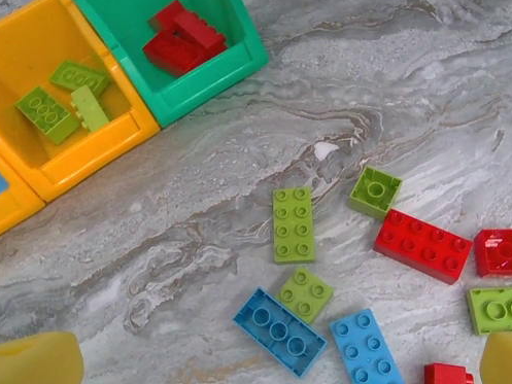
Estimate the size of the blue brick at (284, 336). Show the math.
Actual size ~ 6.4 cm
Edges: (244, 304), (314, 360)
Size in the image = sqrt((314 - 244)**2 + (360 - 304)**2) = 90 px
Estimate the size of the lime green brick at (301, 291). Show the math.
Actual size ~ 3.1 cm
Edges: (287, 281), (322, 307)
Size in the image = sqrt((322 - 287)**2 + (307 - 281)**2) = 44 px
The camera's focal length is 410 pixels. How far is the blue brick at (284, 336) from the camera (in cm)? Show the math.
Distance from the camera = focal length * actual size / size in the image = 410 * 6.4 / 90 = 29.2 cm
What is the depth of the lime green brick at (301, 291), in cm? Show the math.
Distance from the camera = focal length * actual size / size in the image = 410 * 3.1 / 44 = 28.9 cm
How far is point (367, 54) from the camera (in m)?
0.405
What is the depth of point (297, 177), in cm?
35.9
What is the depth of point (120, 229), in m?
0.363
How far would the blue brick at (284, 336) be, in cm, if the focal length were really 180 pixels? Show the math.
Distance from the camera = focal length * actual size / size in the image = 180 * 6.4 / 90 = 12.8 cm
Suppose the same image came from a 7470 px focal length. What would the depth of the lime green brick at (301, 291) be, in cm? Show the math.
Distance from the camera = focal length * actual size / size in the image = 7470 * 3.1 / 44 = 526.3 cm
